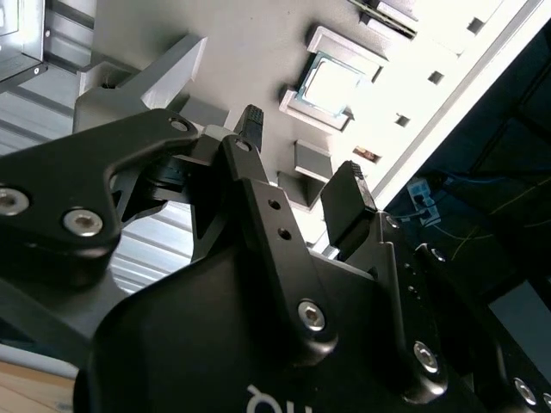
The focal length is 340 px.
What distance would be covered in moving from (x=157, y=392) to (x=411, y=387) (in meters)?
0.049

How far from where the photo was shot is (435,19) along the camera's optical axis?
0.237 m

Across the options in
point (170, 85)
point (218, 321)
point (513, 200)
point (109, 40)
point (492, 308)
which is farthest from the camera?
point (492, 308)

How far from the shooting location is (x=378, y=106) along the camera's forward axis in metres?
0.274

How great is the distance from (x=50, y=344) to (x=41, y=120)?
0.302 m

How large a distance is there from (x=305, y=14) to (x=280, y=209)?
7.61 inches

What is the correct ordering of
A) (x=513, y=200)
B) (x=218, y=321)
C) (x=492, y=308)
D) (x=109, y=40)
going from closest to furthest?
(x=218, y=321)
(x=109, y=40)
(x=513, y=200)
(x=492, y=308)

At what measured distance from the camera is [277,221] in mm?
88

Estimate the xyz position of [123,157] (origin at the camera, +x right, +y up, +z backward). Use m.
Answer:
(-0.038, 0.012, -0.085)

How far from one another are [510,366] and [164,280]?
0.091m

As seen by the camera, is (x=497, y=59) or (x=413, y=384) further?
(x=497, y=59)

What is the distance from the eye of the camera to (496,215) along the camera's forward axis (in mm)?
1341

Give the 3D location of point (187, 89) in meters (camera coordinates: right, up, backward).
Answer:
(-0.068, 0.091, -0.267)

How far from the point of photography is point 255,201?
9.0cm

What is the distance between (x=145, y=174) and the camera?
102 mm

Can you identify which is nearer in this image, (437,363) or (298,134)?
(437,363)

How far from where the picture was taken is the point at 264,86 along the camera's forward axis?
0.865 feet

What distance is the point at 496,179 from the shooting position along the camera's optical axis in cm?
119.9

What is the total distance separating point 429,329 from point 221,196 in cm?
6.7

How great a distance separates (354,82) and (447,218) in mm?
1296

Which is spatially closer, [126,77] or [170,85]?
[170,85]

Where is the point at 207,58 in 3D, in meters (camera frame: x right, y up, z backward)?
(-0.049, 0.109, -0.253)

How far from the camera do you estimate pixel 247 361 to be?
0.202 ft
